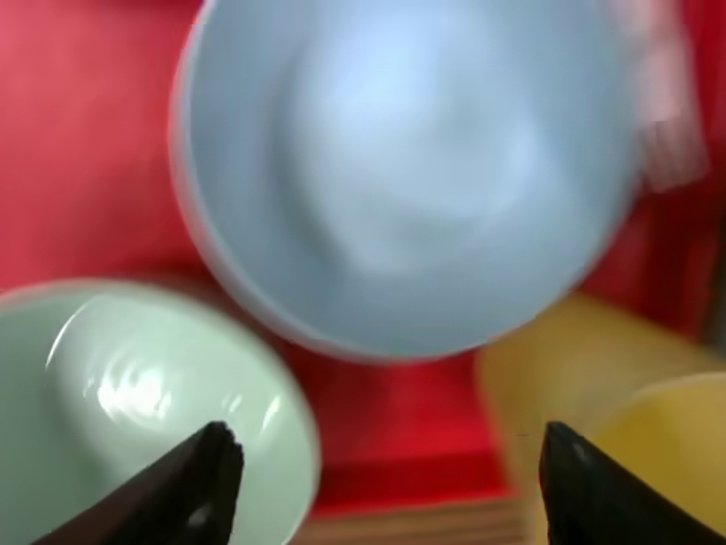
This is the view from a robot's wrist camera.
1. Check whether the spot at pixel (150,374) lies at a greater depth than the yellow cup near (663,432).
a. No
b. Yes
b
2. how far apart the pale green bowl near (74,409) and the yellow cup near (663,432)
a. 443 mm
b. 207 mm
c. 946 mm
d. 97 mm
b
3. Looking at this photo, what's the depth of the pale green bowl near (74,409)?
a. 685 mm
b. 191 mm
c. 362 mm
b
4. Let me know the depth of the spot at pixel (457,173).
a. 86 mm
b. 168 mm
b
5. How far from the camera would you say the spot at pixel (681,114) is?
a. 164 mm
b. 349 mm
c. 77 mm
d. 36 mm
a
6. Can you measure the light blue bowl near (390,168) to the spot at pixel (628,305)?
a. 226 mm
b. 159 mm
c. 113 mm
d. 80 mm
c
